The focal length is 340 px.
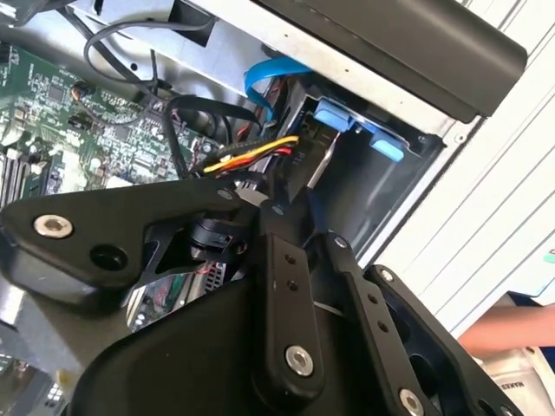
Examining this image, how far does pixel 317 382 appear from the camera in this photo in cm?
6.1

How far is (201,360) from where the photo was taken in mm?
64

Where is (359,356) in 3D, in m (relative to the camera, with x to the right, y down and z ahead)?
(0.018, 0.033, 0.076)

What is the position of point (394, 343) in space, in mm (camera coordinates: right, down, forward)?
(27, 31, 78)

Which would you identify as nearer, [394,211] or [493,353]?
[394,211]

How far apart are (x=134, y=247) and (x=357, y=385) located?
0.183ft

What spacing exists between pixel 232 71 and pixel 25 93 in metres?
0.202

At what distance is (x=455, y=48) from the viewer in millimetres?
137

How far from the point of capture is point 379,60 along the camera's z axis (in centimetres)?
13.8

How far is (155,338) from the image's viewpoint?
0.063 metres

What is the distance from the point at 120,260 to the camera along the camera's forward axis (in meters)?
0.071

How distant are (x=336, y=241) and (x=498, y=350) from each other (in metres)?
0.598

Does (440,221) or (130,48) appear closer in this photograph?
(130,48)

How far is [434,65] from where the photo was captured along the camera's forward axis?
0.456 feet

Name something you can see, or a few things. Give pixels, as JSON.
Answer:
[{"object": "flat blue data cable", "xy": [270, 68]}]

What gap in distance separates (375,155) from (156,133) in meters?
0.187

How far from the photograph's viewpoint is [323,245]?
11.9 cm

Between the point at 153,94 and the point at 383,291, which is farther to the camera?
the point at 153,94
